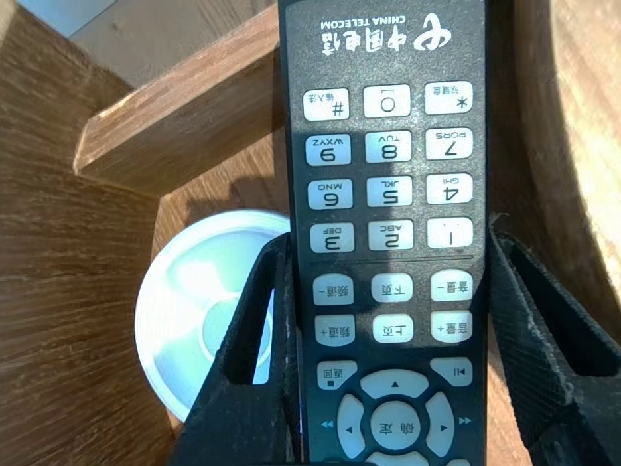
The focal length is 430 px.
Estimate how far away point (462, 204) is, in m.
0.094
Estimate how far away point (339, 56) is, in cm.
9.1
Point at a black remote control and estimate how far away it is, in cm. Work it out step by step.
Pixel: (387, 133)
Edges: (292, 239), (486, 238)
Size in the image = √((486 − 292)² + (239 − 238)²) = 194 px
Real size ≈ 4.4 cm
Depth = focal length × real size / size in the image = 430 × 4.4 / 194 = 9.8 cm
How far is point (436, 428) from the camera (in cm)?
10.0
